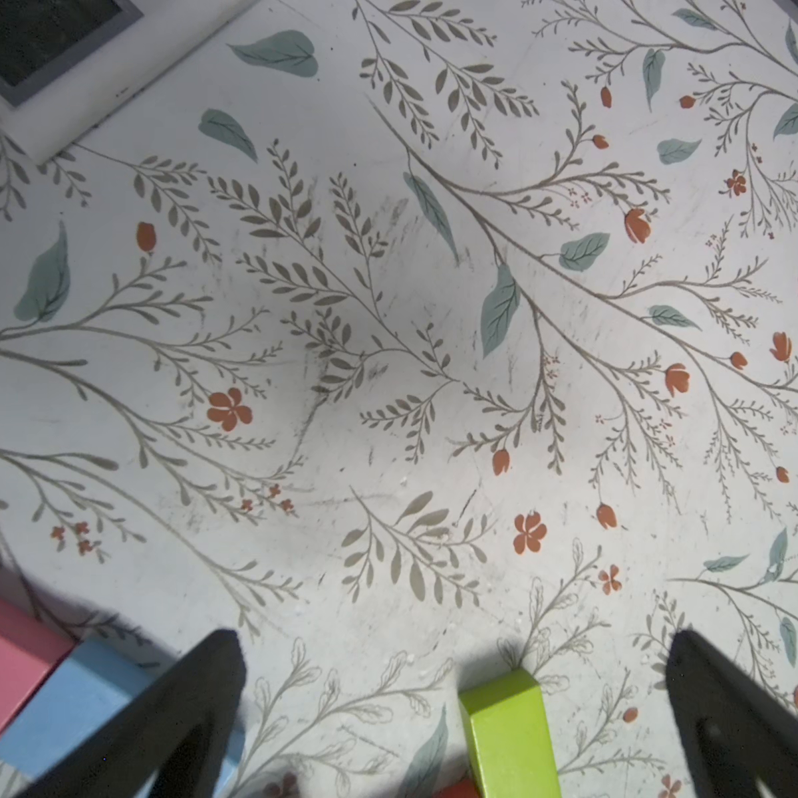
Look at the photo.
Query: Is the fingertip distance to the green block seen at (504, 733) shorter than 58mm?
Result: no
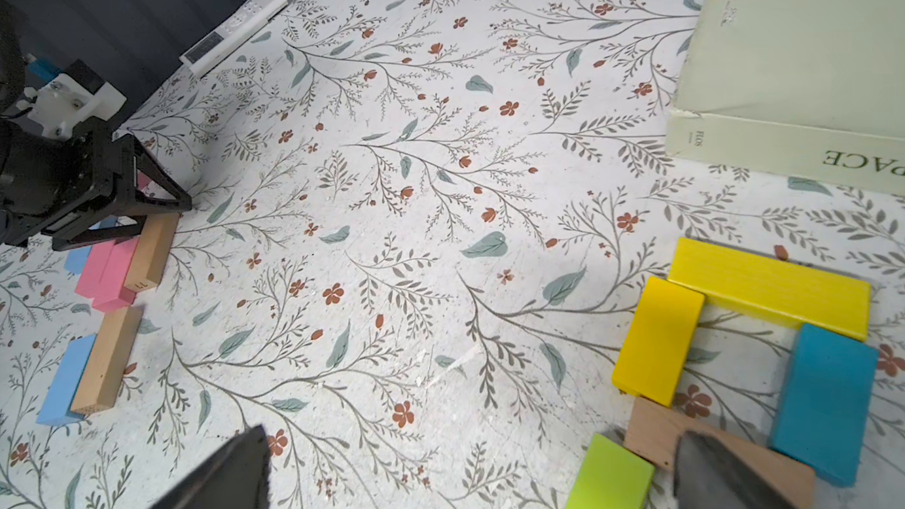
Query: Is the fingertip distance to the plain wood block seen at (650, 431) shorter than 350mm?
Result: yes
